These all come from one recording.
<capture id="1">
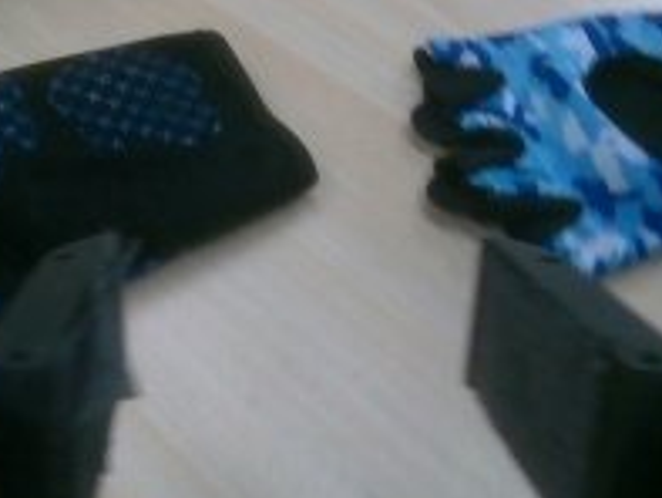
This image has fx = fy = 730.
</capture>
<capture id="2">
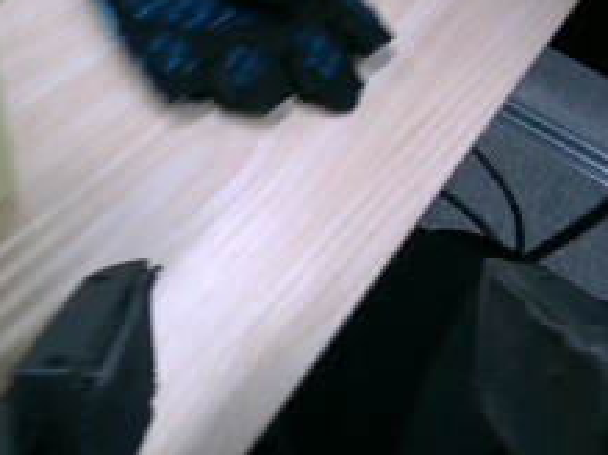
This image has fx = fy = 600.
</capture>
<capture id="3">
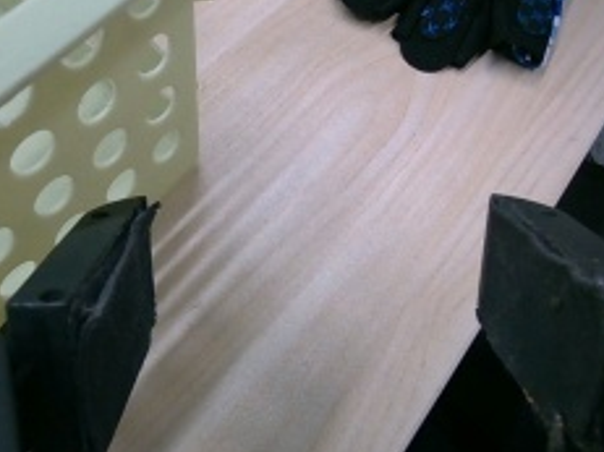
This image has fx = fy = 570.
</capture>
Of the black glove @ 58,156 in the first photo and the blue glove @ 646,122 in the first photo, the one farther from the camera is the blue glove.
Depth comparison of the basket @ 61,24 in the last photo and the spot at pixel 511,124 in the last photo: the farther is the spot at pixel 511,124 in the last photo.
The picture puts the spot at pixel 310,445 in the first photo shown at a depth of 16.8 centimeters.
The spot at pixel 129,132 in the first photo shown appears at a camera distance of 19.9 centimeters.
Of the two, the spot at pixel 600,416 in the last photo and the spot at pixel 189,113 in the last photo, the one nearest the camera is the spot at pixel 600,416 in the last photo.
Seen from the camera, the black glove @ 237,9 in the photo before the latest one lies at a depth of 20.3 centimeters.
